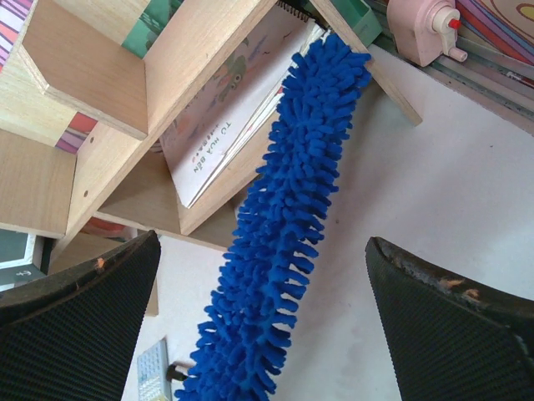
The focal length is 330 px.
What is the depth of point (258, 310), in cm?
27.4
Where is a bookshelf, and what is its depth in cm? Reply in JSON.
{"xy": [82, 71], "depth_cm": 29.6}
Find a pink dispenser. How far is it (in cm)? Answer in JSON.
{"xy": [423, 25], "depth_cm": 37.8}
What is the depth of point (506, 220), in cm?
31.0
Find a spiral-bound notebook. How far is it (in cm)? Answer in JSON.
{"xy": [242, 93], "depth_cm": 41.8}
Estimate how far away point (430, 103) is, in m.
0.398
